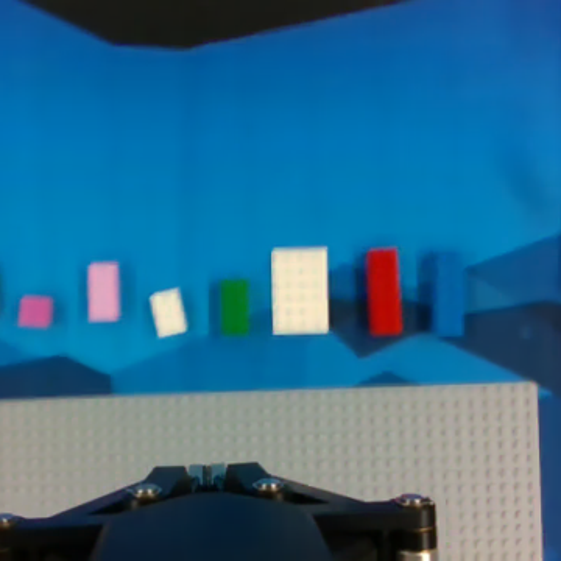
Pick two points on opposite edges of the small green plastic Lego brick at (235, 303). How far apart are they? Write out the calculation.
Real span ≈ 3.2 cm
Endpoints: (235, 279), (235, 335)
Apparent span = 335 - 279 = 56 px
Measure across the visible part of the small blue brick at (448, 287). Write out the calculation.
Real span ≈ 4.9 cm
Endpoints: (448, 253), (448, 337)
Apparent span = 337 - 253 = 84 px
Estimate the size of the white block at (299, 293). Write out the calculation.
Real span ≈ 5.0 cm
Endpoints: (299, 248), (299, 334)
Apparent span = 334 - 248 = 86 px
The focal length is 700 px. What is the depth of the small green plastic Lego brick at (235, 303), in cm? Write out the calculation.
Distance = focal length * real span / apparent span = 700 * 3.2 / 56 = 40.0 cm
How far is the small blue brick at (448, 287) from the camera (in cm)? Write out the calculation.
Distance = focal length * real span / apparent span = 700 * 4.9 / 84 = 40.8 cm
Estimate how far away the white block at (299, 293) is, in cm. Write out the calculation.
Distance = focal length * real span / apparent span = 700 * 5.0 / 86 = 40.7 cm
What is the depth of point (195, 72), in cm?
41.6
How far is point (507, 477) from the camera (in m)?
0.411
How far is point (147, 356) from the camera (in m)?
0.416
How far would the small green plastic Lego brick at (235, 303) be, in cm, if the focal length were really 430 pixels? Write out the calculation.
Distance = focal length * real span / apparent span = 430 * 3.2 / 56 = 24.6 cm
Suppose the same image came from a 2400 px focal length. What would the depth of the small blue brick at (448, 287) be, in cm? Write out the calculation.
Distance = focal length * real span / apparent span = 2400 * 4.9 / 84 = 140.0 cm
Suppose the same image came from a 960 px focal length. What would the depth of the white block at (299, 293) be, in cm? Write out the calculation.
Distance = focal length * real span / apparent span = 960 * 5.0 / 86 = 55.8 cm
